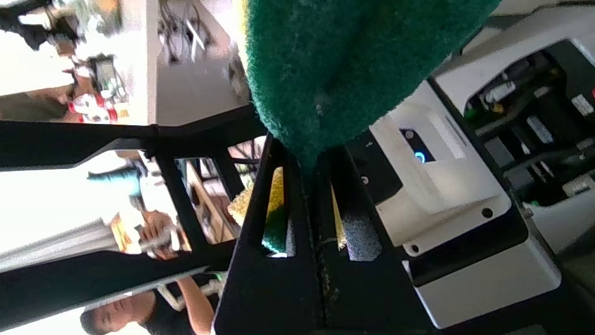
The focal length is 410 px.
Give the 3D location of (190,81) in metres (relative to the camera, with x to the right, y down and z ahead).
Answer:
(-0.621, -0.494, 2.304)

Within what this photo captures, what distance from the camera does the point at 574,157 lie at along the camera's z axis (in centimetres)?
108.8

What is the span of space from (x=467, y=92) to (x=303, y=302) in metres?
1.251

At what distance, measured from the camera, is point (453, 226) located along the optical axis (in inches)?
19.97

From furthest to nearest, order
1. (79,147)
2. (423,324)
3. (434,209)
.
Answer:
1. (434,209)
2. (79,147)
3. (423,324)

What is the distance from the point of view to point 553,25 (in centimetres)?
100.8

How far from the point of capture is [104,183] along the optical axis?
439.9 cm

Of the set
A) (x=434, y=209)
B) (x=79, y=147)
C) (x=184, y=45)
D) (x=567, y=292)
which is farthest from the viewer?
(x=184, y=45)

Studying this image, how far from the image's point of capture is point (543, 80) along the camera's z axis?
1.063 metres

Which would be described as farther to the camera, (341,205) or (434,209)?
(434,209)

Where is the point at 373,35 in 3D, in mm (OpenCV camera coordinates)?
(17, -30, 95)

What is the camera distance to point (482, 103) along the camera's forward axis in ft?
3.872

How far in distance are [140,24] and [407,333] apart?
60.05 inches

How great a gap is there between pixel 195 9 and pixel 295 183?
11.486 ft

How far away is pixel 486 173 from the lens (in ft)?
1.552

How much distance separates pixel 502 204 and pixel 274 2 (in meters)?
0.464

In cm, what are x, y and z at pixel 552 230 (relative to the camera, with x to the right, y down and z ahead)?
(67.5, 16.6, 113.4)

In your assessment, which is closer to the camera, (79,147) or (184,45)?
(79,147)

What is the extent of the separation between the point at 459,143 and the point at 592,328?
221 millimetres

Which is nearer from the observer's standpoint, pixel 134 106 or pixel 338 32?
pixel 338 32

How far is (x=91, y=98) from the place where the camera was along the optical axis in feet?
6.331

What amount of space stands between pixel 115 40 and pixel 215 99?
28.87 inches

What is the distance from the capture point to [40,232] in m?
4.779
